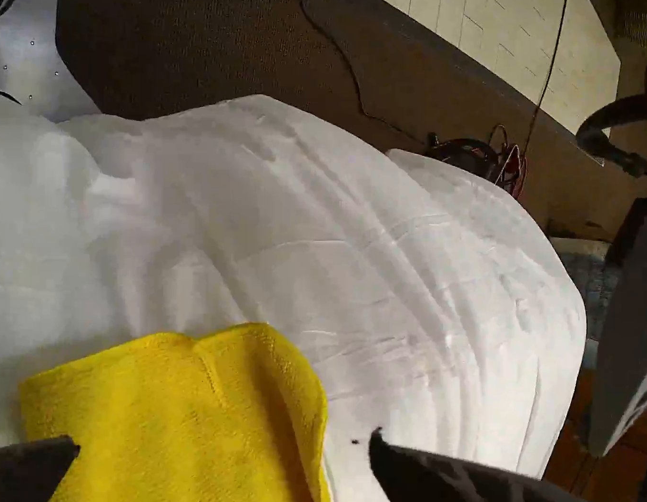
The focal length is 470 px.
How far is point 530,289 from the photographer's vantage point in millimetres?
587

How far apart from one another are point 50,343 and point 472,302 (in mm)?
368

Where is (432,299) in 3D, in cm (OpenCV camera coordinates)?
(9.3, 3.9, 40.8)

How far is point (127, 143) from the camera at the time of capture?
14.35 inches

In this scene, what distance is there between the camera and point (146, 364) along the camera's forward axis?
7.56 inches

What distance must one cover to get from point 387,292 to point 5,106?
0.341 meters

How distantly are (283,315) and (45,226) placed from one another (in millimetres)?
157

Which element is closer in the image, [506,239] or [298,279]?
[298,279]

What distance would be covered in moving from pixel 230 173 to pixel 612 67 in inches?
178.70

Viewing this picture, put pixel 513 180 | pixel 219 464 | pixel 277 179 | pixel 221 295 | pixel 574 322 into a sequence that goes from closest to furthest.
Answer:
pixel 219 464 → pixel 221 295 → pixel 277 179 → pixel 574 322 → pixel 513 180

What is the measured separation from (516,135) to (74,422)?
105.35 inches

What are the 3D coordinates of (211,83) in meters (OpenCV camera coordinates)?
(-0.234, -0.369, 1.016)

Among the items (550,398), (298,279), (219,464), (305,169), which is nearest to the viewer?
(219,464)

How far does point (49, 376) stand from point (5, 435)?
1.15 inches

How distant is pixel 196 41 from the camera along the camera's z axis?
0.963 metres

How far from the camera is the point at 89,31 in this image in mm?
777

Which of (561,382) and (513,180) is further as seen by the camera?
(513,180)

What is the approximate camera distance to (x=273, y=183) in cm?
41.4

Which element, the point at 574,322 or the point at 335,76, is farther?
the point at 335,76

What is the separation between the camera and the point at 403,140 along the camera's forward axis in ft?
5.544

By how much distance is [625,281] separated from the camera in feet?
0.531

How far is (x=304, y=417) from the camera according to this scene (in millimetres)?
224

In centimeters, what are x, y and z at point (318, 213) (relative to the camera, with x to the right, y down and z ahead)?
(-0.3, -3.3, 41.2)
